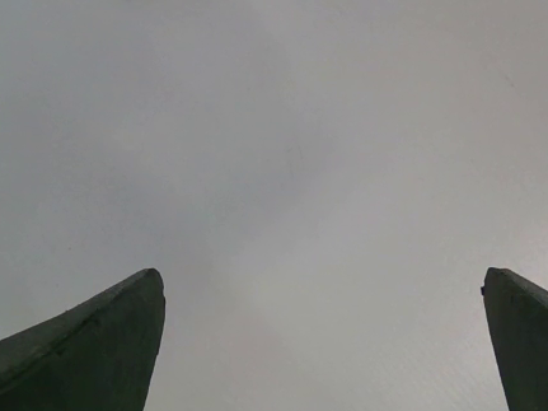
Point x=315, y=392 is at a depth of twenty-six centimetres.
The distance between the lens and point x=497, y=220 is twenty-four centimetres.
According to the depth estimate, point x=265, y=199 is twenty-five centimetres from the camera.
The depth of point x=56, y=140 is twenty-seven centimetres.
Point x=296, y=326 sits twenty-six centimetres from the camera.
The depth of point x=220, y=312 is twenty-six centimetres.
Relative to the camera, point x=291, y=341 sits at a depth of twenty-six centimetres.
